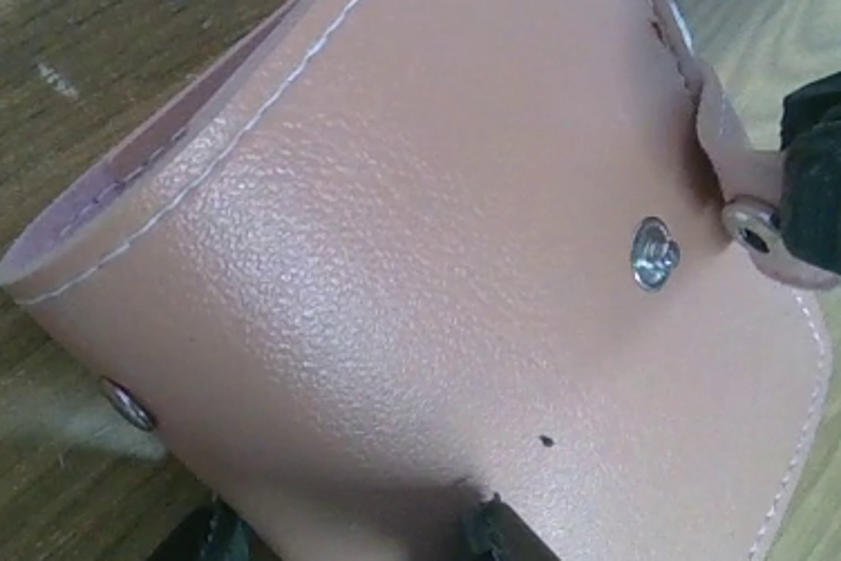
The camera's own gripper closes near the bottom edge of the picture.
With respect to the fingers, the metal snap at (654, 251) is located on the right.
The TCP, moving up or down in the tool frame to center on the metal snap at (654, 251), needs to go 2.3 centimeters up.
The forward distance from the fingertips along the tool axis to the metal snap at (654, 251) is 3.0 centimeters.
